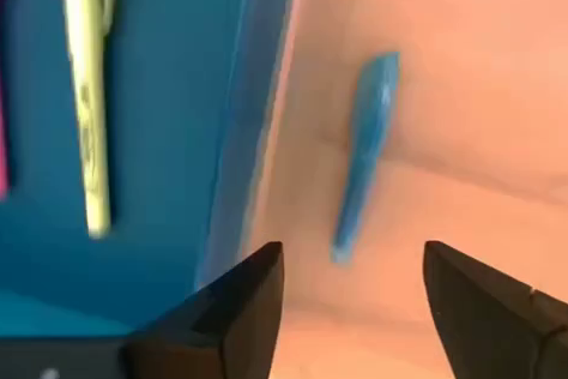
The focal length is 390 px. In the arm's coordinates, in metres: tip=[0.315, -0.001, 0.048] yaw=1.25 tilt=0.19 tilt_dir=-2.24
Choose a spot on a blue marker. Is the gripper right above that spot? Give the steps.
Blue marker: at (361, 155)
Going straight down, the gripper lands at: (371, 200)
Gap right in the picture ≈ -0.004 m
Gap up in the picture ≈ 0.020 m
Picture right, in the arm's axes = (cos(yaw), sin(yaw)) = (cos(1.25), sin(1.25)) = (0.315, 0.949)
Picture up, in the arm's axes = (-sin(yaw), cos(yaw)) = (-0.949, 0.315)
Move = gap right × picture right + gap up × picture up = -0.004 × (0.315, 0.949) + 0.020 × (-0.949, 0.315) = (-0.020, 0.003) m
Goal = tip + move = (0.315, -0.001) + (-0.020, 0.003) = (0.295, 0.002) m
Length of the move = √((-0.020)² + 0.003²) = 0.02022 m
Lined up (within 0.02 m)? 0.02022 ≥ 0.02, so no
